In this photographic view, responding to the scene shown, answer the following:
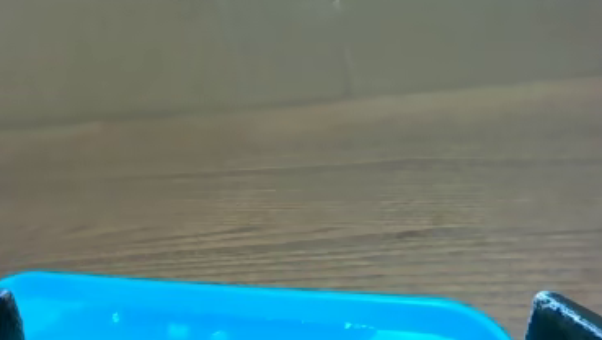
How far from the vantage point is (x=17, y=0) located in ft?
2.376

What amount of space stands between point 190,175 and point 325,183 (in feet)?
0.520

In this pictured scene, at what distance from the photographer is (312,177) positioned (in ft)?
1.675

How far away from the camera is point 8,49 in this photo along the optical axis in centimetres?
77.6

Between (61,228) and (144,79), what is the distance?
27.4 cm

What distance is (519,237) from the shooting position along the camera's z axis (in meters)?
0.382

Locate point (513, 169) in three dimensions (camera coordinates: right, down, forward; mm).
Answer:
(176, -1, 452)

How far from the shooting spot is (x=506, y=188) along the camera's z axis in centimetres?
43.2

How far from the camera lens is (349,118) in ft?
1.979

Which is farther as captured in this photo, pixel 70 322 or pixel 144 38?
pixel 144 38

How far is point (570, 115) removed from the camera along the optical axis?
50.8 cm

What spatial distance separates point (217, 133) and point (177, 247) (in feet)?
0.718

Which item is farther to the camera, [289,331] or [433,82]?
[433,82]

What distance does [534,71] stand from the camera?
0.582 m

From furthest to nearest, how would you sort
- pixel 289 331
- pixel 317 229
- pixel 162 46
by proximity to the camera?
pixel 162 46
pixel 317 229
pixel 289 331

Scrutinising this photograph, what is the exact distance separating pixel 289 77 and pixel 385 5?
0.494ft

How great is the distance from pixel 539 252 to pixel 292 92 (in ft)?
1.259

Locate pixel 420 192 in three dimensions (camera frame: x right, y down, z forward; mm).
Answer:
(99, 18, 453)

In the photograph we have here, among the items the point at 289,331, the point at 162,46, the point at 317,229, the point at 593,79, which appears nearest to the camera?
the point at 289,331

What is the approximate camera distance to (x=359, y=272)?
1.266ft

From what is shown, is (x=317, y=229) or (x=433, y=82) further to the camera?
(x=433, y=82)

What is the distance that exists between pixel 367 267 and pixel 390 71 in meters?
0.306

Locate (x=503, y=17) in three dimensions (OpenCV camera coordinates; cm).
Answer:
(21.4, -16.2, 56.1)
